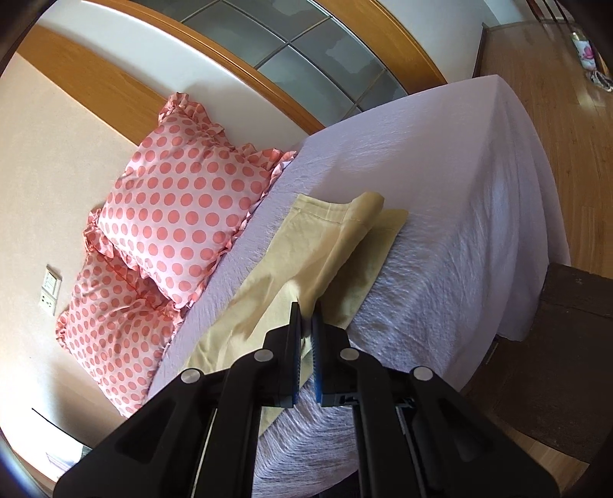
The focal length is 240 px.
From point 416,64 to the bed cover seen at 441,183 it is 141.1 cm.
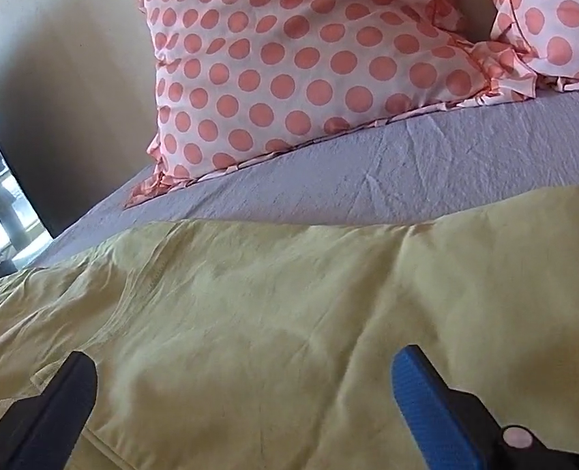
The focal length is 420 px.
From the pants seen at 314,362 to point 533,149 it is 22.1 cm.
